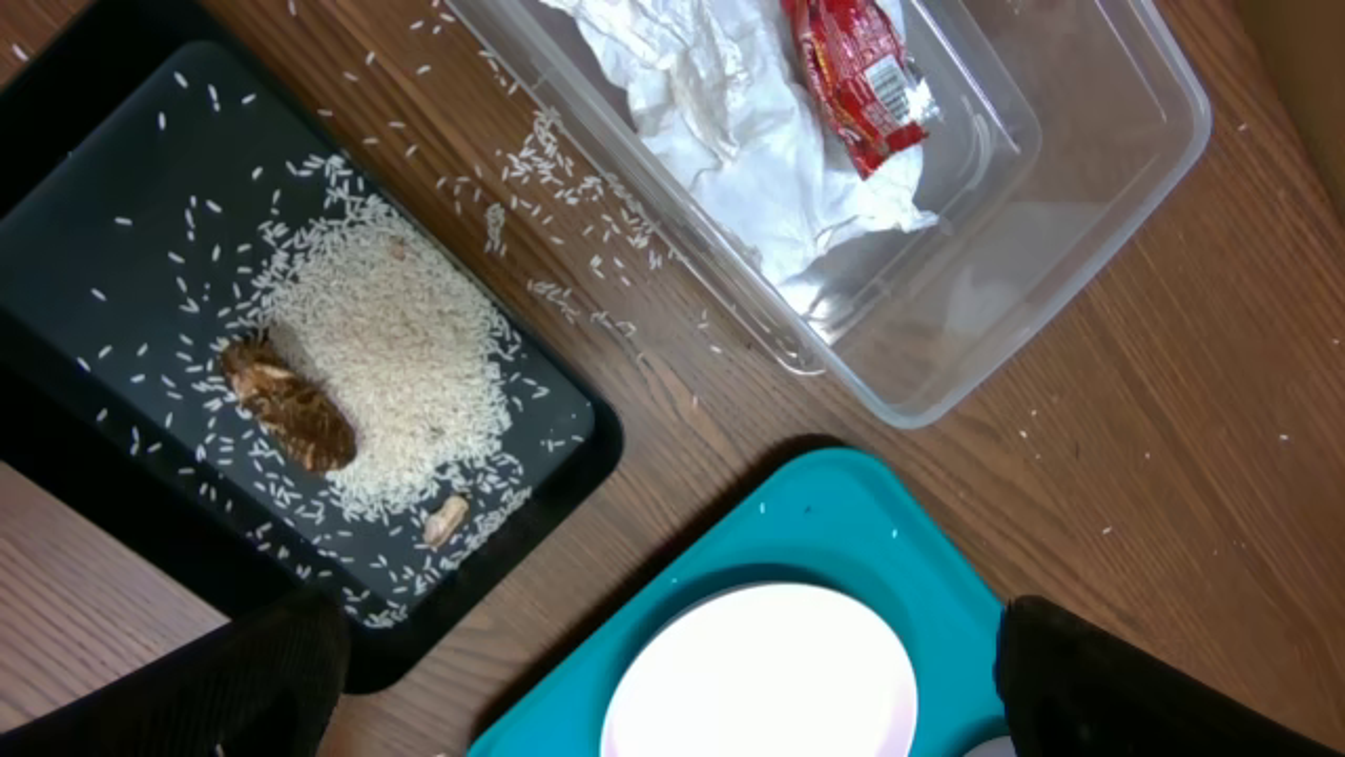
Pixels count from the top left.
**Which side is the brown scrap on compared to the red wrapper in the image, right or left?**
Left.

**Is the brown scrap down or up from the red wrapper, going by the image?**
Down.

